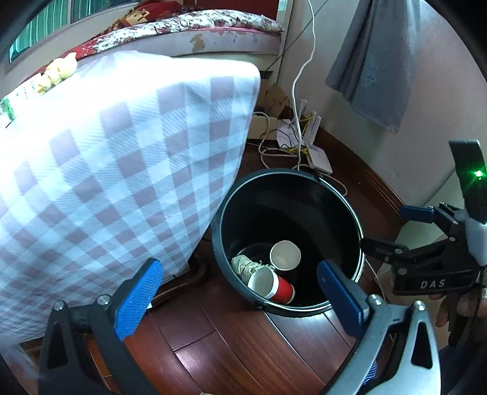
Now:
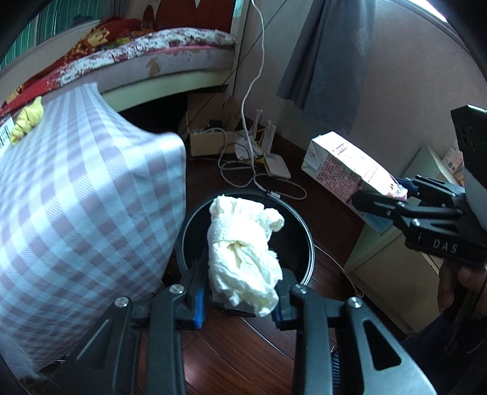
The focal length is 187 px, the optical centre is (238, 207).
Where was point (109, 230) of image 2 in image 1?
[134, 170]
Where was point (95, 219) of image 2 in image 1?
[116, 146]
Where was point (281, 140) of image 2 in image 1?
[323, 134]
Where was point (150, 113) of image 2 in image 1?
hidden
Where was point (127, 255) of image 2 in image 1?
[152, 217]
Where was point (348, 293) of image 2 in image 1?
hidden
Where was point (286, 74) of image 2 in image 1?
[336, 63]
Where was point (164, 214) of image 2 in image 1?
[213, 168]
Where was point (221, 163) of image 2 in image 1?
[262, 149]
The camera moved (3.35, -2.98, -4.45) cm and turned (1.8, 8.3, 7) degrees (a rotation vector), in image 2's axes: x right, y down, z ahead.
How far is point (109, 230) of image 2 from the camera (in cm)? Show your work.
Match in image 1: (134, 170)
Lens distortion: too large to triangulate
Estimated depth ≈ 13.1 cm
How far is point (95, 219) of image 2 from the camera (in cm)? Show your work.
Match in image 1: (116, 146)
Lens distortion: too large to triangulate
Estimated depth ≈ 11.2 cm
